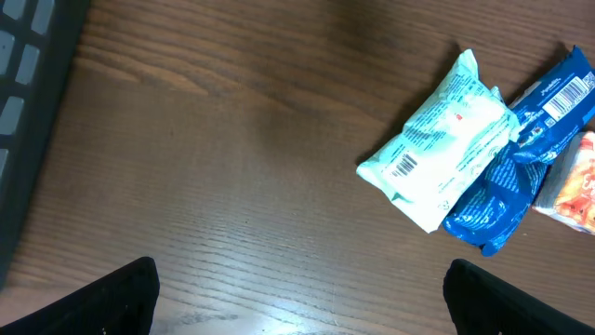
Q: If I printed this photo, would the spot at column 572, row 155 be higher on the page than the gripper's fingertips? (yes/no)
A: yes
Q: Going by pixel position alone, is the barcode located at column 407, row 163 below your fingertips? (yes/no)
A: no
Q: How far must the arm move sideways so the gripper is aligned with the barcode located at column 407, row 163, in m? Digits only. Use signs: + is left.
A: -0.086
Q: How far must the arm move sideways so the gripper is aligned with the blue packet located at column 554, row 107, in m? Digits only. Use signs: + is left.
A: -0.204
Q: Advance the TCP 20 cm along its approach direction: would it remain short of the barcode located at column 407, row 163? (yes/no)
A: no
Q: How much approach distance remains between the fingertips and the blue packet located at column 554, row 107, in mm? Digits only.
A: 166
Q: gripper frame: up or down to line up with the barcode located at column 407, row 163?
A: down
